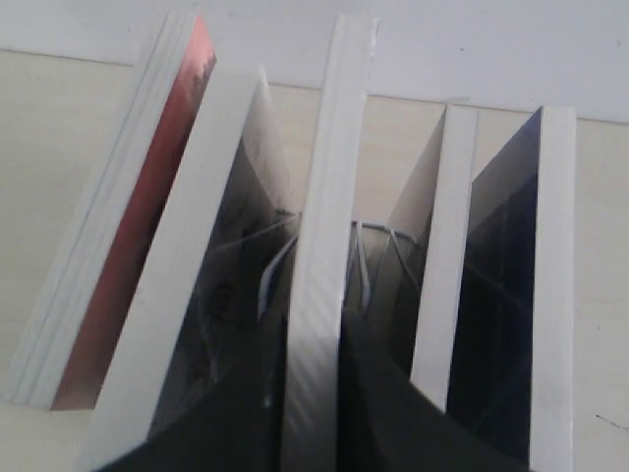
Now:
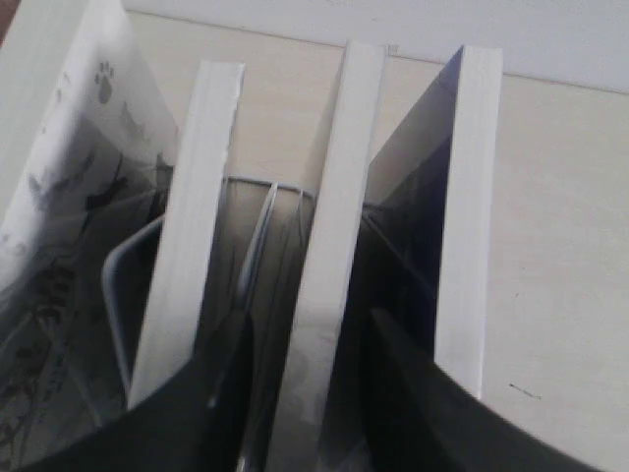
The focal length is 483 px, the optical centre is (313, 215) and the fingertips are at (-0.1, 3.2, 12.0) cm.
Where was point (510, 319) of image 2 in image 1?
[594, 350]
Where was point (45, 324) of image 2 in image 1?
[216, 325]
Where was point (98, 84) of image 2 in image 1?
[254, 146]
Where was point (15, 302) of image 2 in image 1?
[204, 305]
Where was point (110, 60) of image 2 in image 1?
[260, 127]
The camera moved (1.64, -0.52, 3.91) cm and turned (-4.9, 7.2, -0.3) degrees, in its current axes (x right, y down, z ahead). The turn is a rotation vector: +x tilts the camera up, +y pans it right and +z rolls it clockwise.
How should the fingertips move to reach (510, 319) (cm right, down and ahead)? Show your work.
In image 1: (594, 350)
Lens distortion: small
With the camera's turn undone = (594, 350) rotated by (4.9, -7.2, 0.3) degrees = (513, 301)
Disparity in y = 301 - 319 = -18 px
Pixels from centre = 301 - 215 = 86 px
Depth = (focal length · move down - pixels from centre · move ahead) / disparity = (483 · (-0.52) - 86 · 3.91) / (-18) = (-251.16 - 336.26) / (-18) = -587.42 / (-18) = 32.6 cm
Right of the camera ≈ 13.2 cm
Down from the camera ≈ 6.9 cm
Offset = (right, down, depth) - fingertips = (13.2, 6.9, 32.6) - (-0.1, 3.2, 12.0) = (13.3, 3.7, 20.6) cm
Between the fingers? no
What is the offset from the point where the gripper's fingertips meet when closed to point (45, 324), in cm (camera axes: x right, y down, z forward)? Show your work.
In image 1: (216, 325)
Lens distortion: small
With the camera's turn undone = (216, 325) rotated by (4.9, -7.2, 0.3) degrees = (152, 285)
Disparity in x = 152 - 45 = 107 px
Pixels from centre = 152 - 313 = -161 px
Depth = (focal length · move right - pixels from centre · move ahead) / disparity = (483 · 1.64 - (-161) · 3.91) / 107 = (792.12 - (-629.51)) / 107 = 1421.63 / 107 = 13.3 cm
Right of the camera = (x - centre x) · depth / focal length = (45 - 313) · 13.3 / 483 = -7.4 cm
Down from the camera = (y - centre y) · depth / focal length = (324 - 215) · 13.3 / 483 = 3.0 cm
Offset = (right, down, depth) - fingertips = (-7.4, 3.0, 13.3) - (-0.1, 3.2, 12.0) = (-7.3, -0.2, 1.3) cm
Between the fingers? no
